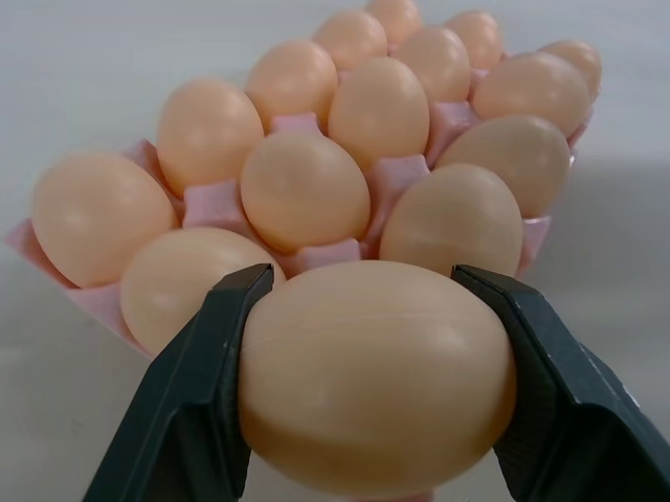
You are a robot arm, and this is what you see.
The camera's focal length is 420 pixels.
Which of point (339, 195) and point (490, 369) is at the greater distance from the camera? point (339, 195)
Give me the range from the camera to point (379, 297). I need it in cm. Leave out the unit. 7
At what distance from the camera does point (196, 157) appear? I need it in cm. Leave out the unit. 14
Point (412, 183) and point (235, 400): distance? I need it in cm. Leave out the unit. 9
